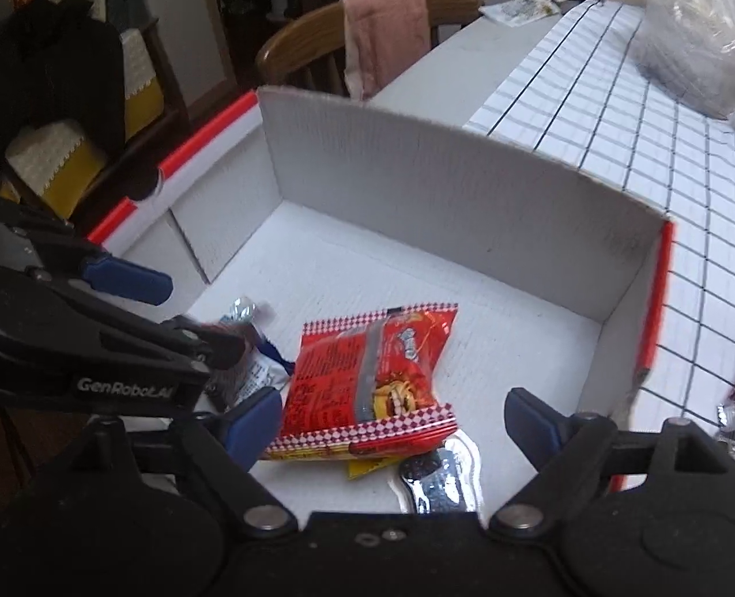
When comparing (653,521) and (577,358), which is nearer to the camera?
(653,521)

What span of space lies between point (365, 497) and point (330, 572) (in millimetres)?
192

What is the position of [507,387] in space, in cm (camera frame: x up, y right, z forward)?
(-5.5, 8.5, 25.1)

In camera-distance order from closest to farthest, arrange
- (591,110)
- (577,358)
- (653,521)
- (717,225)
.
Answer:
(653,521), (577,358), (717,225), (591,110)

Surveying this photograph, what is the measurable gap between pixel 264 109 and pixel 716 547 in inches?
12.72

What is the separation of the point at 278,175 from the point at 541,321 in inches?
9.03

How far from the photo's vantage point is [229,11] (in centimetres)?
256.1

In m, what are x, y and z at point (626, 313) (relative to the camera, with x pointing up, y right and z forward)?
(-0.009, 0.143, 0.207)

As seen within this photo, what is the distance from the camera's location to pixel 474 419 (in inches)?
9.54

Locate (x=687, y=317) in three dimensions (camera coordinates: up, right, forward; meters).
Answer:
(-0.015, 0.245, 0.263)

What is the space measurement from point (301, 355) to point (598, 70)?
55.9cm

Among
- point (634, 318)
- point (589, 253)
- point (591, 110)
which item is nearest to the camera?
point (634, 318)

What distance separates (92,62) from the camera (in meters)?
1.129

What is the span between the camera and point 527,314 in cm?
27.7

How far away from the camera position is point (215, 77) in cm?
184.0

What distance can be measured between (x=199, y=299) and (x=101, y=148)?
4.869ft

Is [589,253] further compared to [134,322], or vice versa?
[589,253]

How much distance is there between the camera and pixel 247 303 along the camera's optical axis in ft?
0.973

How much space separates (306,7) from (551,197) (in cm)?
276.1

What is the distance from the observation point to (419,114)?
420 millimetres

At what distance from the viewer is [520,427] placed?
110 mm

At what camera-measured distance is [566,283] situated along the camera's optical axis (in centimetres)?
25.6

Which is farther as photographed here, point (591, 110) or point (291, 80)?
point (291, 80)
